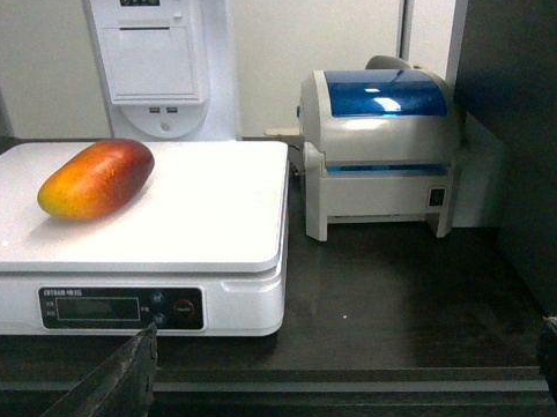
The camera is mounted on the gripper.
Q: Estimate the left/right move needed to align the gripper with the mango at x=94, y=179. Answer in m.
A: The lateral move that lines the hand up with the mango at x=94, y=179 is 0.18 metres left.
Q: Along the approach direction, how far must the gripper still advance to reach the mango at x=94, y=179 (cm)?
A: Measured along the approach axis, the fingertips are short of the mango at x=94, y=179 by 29 centimetres.
